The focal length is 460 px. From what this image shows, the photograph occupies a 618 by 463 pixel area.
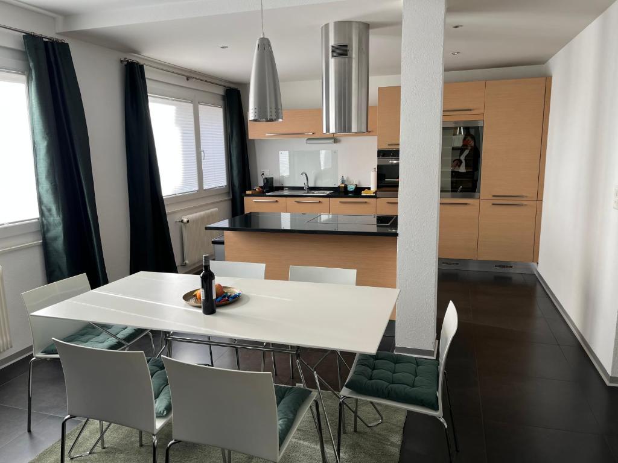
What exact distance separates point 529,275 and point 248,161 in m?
4.25

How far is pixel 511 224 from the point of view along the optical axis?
563 centimetres

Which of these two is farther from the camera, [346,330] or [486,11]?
[486,11]

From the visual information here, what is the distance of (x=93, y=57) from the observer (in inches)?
166

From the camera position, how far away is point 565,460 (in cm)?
233

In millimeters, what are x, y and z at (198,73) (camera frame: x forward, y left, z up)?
(5973, 1432, 2041)

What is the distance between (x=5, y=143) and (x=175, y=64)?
7.86 ft

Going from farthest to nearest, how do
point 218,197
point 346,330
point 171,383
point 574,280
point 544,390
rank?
point 218,197, point 574,280, point 544,390, point 346,330, point 171,383

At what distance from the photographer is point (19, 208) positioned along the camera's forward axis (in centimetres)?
359

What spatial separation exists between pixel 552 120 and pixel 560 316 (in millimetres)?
2248

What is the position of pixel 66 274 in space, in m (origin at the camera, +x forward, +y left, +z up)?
(3.75, 1.97, -0.35)

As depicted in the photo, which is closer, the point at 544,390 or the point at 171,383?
the point at 171,383

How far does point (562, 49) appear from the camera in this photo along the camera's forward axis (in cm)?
477

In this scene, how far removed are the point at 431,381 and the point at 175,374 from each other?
1.18 metres

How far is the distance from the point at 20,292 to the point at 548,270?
503 centimetres

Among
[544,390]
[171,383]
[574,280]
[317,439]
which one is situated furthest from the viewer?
[574,280]

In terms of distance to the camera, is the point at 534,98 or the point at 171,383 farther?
the point at 534,98

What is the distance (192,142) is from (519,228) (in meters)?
4.26

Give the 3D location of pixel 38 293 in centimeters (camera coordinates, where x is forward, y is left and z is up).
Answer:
(270, 158, -36)

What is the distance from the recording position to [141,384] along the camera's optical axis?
1.85m

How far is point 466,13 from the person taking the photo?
350 centimetres

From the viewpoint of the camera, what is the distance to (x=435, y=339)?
347 centimetres

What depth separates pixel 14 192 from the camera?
3555 mm
